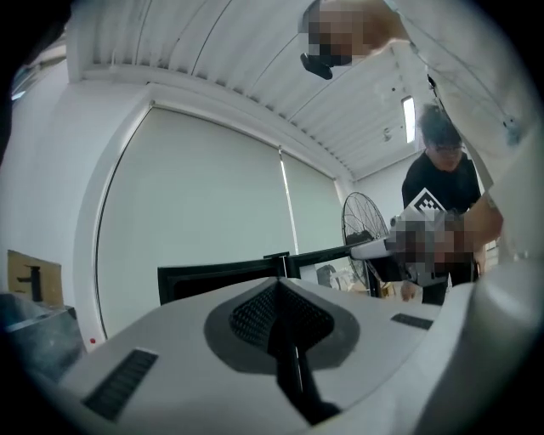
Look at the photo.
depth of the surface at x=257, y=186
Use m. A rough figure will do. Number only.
1.3

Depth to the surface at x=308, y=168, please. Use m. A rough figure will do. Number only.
2.2

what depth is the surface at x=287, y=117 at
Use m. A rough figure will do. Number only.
1.6

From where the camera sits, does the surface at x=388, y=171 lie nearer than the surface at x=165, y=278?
No

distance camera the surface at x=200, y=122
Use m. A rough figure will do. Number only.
1.1

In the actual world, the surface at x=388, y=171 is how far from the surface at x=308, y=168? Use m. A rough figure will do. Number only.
2.4

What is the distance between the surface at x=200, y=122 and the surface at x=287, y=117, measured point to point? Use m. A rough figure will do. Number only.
1.2

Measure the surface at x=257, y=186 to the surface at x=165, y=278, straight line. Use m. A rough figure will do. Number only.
1.2

